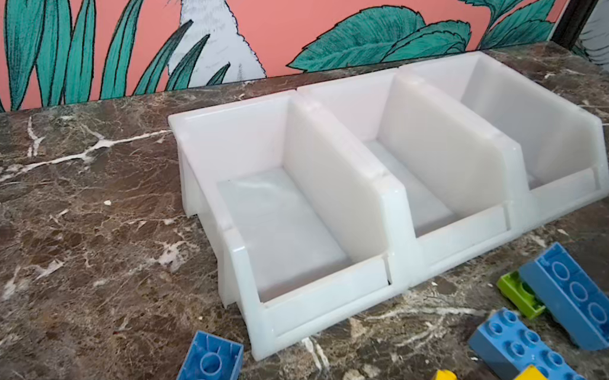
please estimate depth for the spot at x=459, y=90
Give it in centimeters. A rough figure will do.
48 centimeters

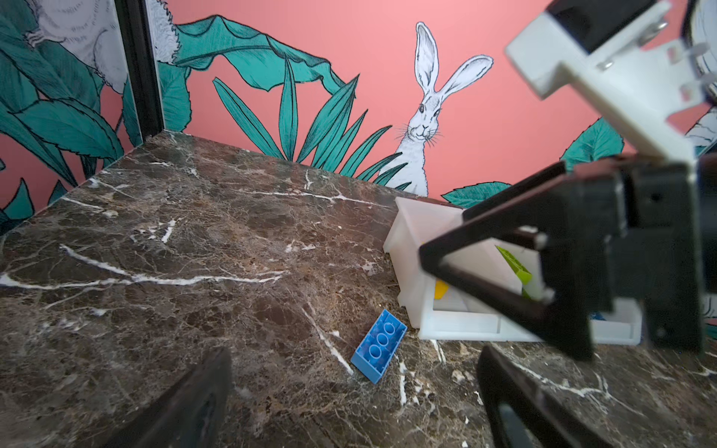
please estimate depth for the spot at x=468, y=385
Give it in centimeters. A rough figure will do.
28 centimeters

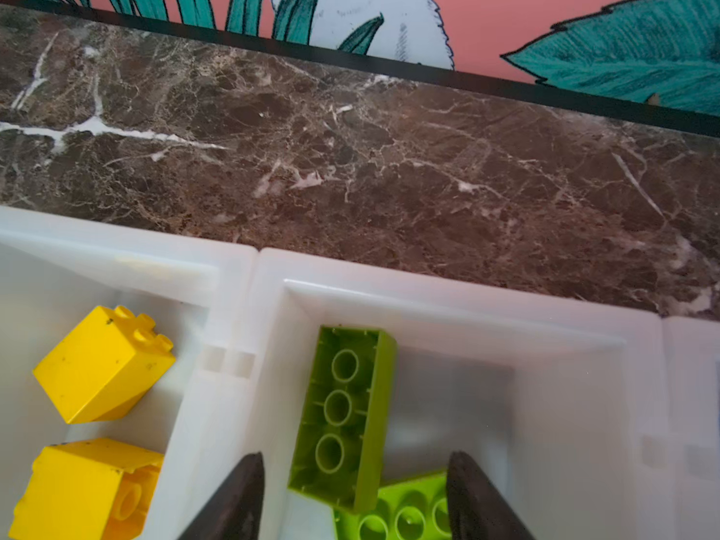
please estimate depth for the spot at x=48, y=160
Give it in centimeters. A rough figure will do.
22 centimeters

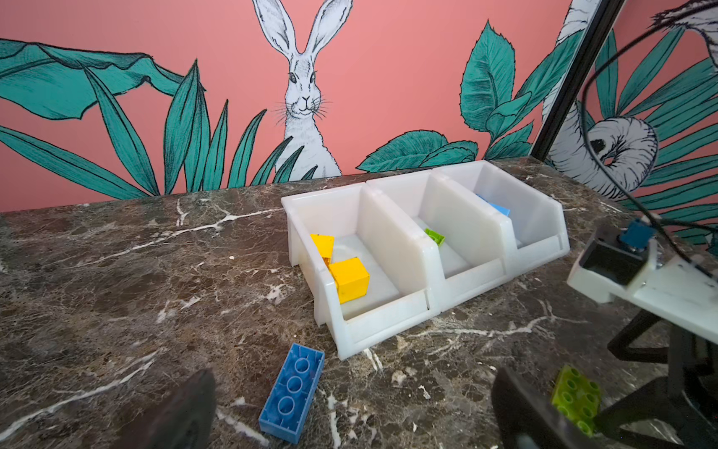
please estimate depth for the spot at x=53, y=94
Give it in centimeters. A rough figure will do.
36 centimeters

